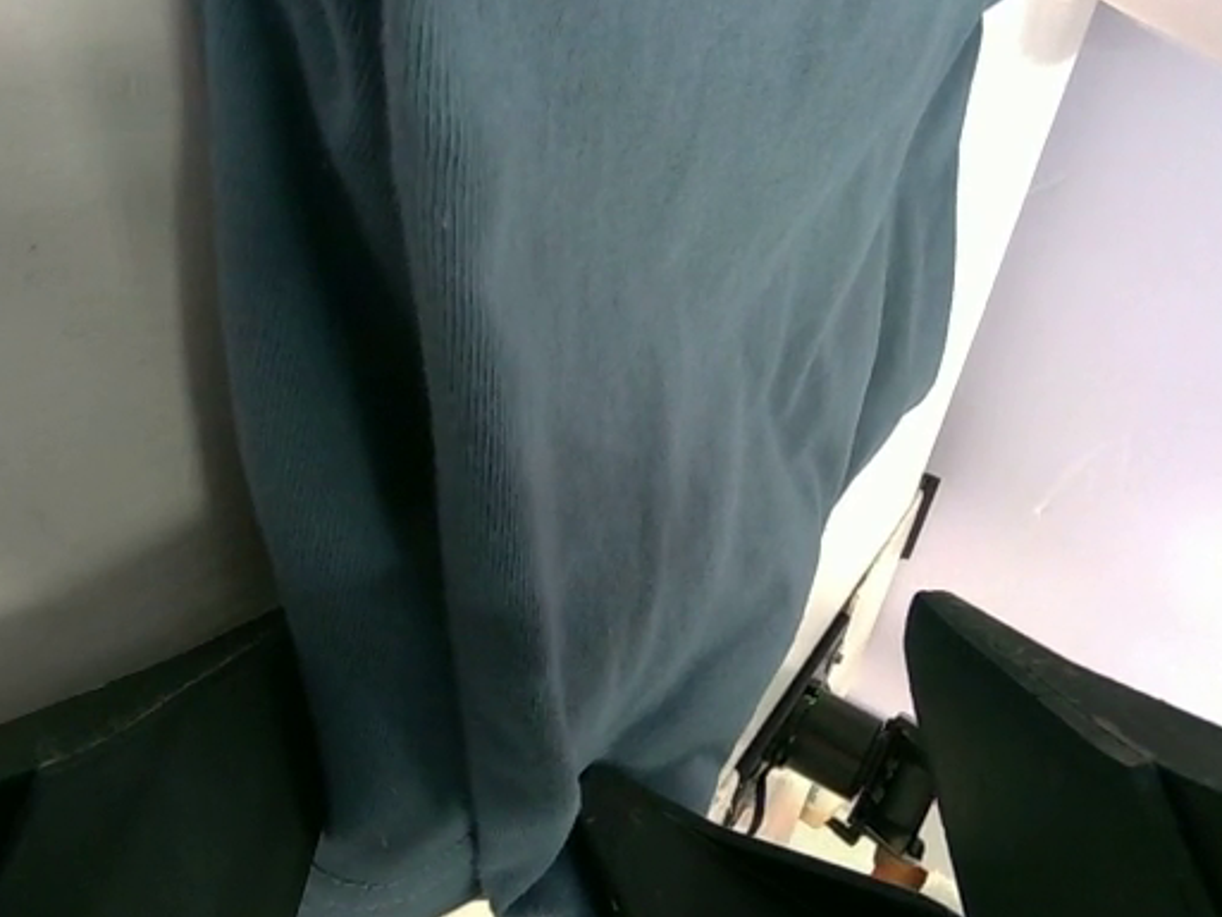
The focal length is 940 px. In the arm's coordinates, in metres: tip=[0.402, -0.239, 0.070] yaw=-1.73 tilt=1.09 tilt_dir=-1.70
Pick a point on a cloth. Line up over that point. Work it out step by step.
Cloth: at (588, 185)
Going straight down, the gripper lands at: (438, 516)
Error right in the image ≈ 0.014 m
Error up in the image ≈ 0.063 m
Image right, in the arm's axes = (cos(yaw), sin(yaw)) = (cos(-1.73), sin(-1.73)) = (-0.159, -0.987)
Image up, in the arm's axes = (-sin(yaw), cos(yaw)) = (0.987, -0.159)
Move = error right × image right + error up × image up = 0.014 × (-0.159, -0.987) + 0.063 × (0.987, -0.159) = (0.060, -0.024) m
New position = tip + move = (0.402, -0.239) + (0.060, -0.024) = (0.462, -0.263) m
Distance to move = √(0.060² + (-0.024)²) = 0.065 m
Lined up before moving (within 0.02 m)? 0.065 ≥ 0.02, so no
